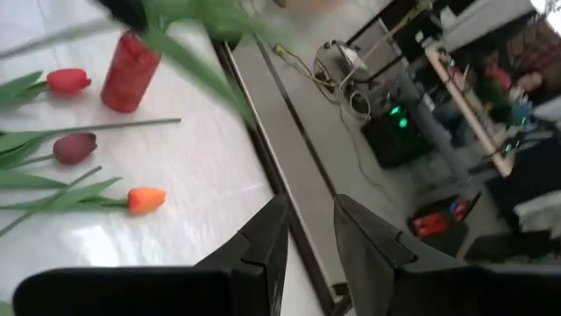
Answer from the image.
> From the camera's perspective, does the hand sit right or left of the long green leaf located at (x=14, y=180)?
right
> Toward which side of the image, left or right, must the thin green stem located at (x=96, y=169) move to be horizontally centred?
right
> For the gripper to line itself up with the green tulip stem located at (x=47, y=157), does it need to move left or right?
left
